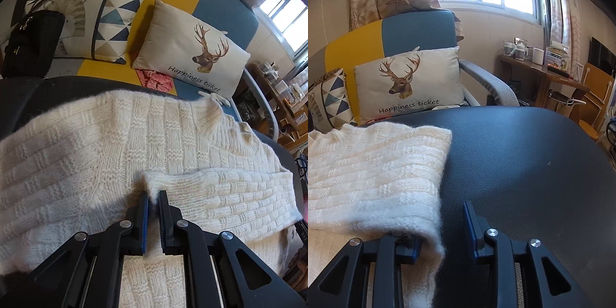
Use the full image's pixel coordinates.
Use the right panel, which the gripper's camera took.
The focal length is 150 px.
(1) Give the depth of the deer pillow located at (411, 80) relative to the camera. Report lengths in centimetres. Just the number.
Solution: 53.2
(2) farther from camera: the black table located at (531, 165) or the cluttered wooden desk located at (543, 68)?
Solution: cluttered wooden desk
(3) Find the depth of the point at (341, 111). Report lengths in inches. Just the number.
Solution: 20.1
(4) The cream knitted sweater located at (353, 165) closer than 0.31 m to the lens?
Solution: yes
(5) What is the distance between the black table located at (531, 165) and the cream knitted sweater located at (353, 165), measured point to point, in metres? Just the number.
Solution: 0.226
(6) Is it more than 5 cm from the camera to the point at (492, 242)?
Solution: yes
